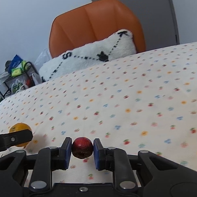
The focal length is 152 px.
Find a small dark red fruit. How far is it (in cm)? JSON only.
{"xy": [82, 147], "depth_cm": 12.5}
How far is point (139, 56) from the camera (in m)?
0.350
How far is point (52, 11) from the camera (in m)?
1.456
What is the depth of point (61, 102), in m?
0.315
